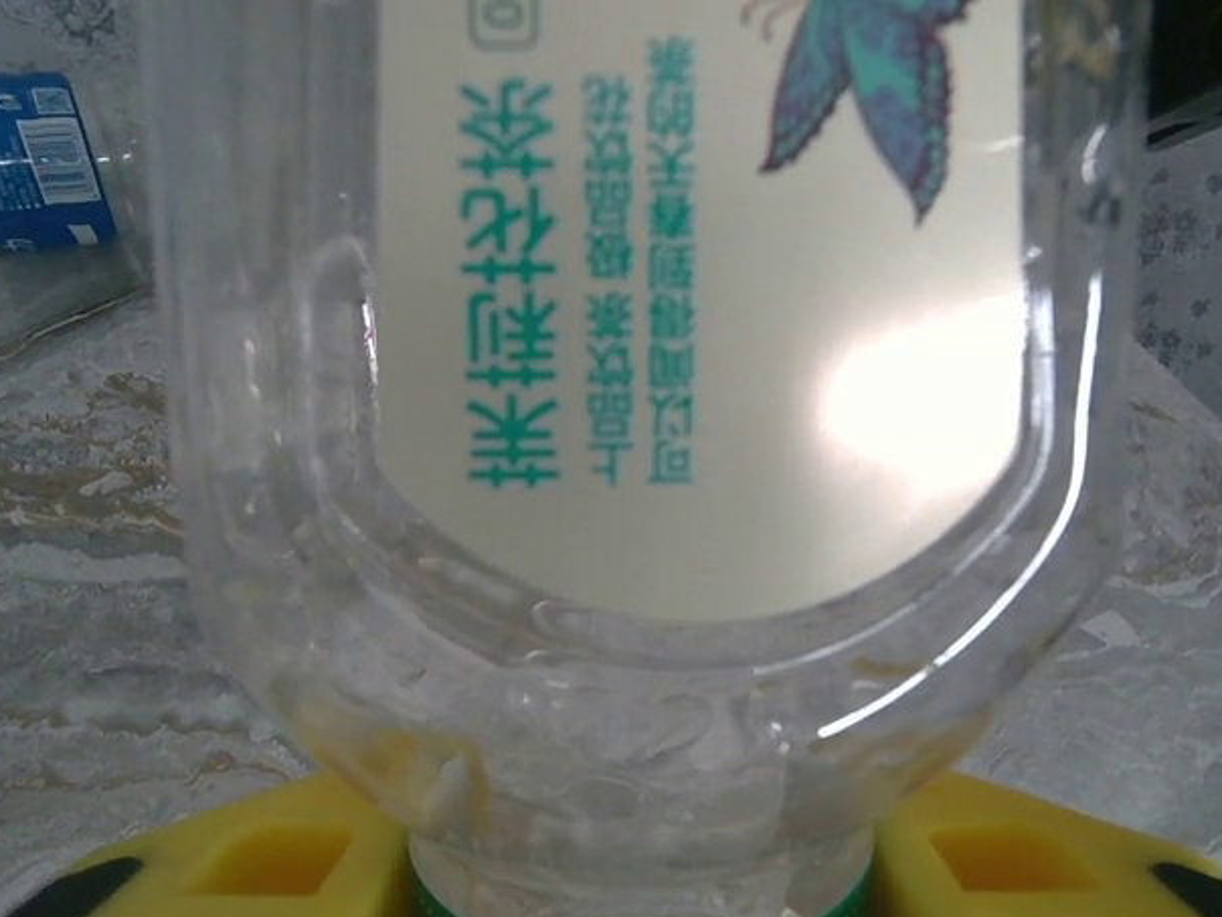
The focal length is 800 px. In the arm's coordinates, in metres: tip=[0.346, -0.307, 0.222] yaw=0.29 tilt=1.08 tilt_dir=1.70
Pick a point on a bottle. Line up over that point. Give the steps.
Bottle: at (646, 359)
Spot straight below the gripper: (642, 785)
Gap right in the picture ≈ -0.016 m
Gap up in the picture ≈ 0.013 m
Picture right, in the arm's axes = (cos(yaw), sin(yaw)) = (cos(0.29), sin(0.29)) = (0.958, 0.286)
Picture up, in the arm's axes = (-sin(yaw), cos(yaw)) = (-0.286, 0.958)
Move = gap right · picture right + gap up · picture up = -0.016 · (0.958, 0.286) + 0.013 · (-0.286, 0.958) = (-0.019, 0.008) m
New position = tip + move = (0.346, -0.307) + (-0.019, 0.008) = (0.327, -0.299) m
Distance to move = √((-0.019)² + 0.008²) = 0.021 m
Lined up before moving (within 0.02 m)? 0.021 ≥ 0.02, so no
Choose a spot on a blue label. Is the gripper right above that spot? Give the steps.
Blue label: at (39, 191)
Spot straight below the gripper: (642, 785)
Gap right in the picture ≈ -0.195 m
Gap up in the picture ≈ 0.235 m
Picture right, in the arm's axes = (cos(yaw), sin(yaw)) = (cos(0.29), sin(0.29)) = (0.958, 0.286)
Picture up, in the arm's axes = (-sin(yaw), cos(yaw)) = (-0.286, 0.958)
Move = gap right · picture right + gap up · picture up = -0.195 · (0.958, 0.286) + 0.235 · (-0.286, 0.958) = (-0.254, 0.169) m
New position = tip + move = (0.346, -0.307) + (-0.254, 0.169) = (0.092, -0.138) m
Distance to move = √((-0.254)² + 0.169²) = 0.305 m
Lined up (within 0.02 m)? 0.305 ≥ 0.02, so no
